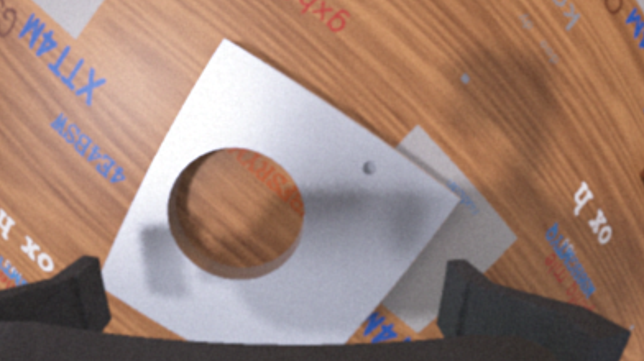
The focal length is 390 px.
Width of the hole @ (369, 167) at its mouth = 0.5 centimetres
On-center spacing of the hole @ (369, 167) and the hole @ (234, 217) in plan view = 4.8 centimetres
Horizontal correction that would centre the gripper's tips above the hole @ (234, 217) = 2.1 centimetres
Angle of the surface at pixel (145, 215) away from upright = 90 deg
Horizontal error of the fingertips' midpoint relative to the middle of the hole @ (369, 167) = 4.5 centimetres
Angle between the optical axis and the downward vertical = 14 deg
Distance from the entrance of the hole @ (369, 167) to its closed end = 0.6 centimetres
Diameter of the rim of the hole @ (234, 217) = 4.8 centimetres
